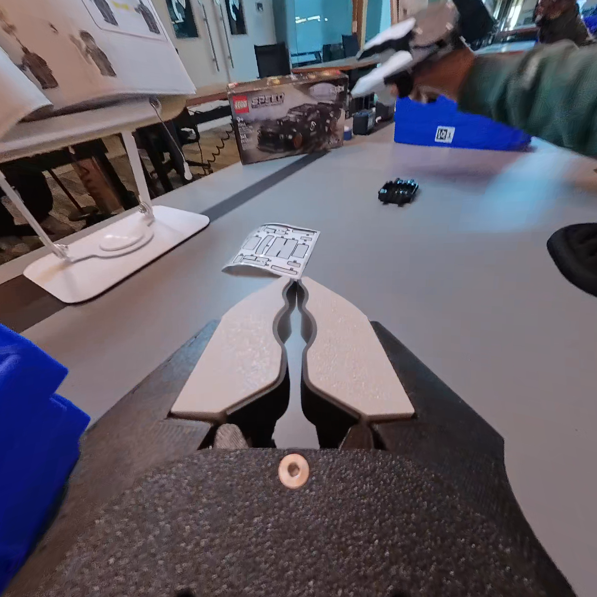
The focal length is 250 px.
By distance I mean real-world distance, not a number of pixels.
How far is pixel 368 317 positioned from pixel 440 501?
0.658 feet

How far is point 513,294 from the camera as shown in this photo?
0.800ft

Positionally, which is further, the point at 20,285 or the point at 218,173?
the point at 218,173

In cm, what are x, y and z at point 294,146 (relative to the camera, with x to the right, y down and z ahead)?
(-1.0, -37.7, 62.0)

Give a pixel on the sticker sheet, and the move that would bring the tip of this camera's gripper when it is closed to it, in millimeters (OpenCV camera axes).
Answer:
(273, 249), offset (-32, -54, 184)

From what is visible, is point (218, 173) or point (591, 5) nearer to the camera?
point (218, 173)

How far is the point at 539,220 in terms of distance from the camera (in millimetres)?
331

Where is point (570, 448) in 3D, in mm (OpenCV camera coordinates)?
(165, 91, 153)

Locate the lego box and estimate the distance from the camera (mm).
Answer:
[287,118], 569 mm

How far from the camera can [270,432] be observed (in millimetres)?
174

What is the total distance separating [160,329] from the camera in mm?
252

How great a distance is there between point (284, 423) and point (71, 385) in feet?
0.621

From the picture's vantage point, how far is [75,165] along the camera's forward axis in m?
1.197

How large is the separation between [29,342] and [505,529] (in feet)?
0.570

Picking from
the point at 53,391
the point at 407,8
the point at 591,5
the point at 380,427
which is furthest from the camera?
the point at 591,5

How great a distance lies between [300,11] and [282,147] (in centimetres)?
658.0

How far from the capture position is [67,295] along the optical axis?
0.300 metres

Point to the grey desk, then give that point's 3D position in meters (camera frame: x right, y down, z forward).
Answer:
(420, 307), at (0.118, 0.008, 0.243)

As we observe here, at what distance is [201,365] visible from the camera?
0.248ft

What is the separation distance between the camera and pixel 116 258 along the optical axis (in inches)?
13.76
